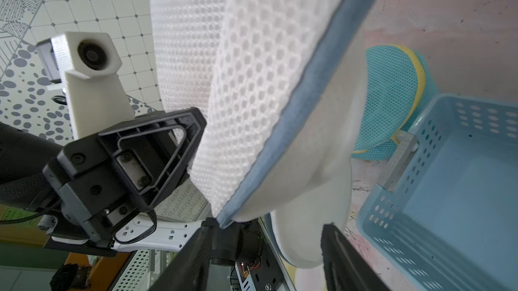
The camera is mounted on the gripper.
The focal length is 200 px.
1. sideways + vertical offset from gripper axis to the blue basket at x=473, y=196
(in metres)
right 0.277 metres, down 0.110 metres
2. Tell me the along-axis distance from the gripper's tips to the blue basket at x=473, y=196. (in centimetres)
13.5 centimetres
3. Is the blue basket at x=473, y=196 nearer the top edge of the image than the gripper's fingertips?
yes
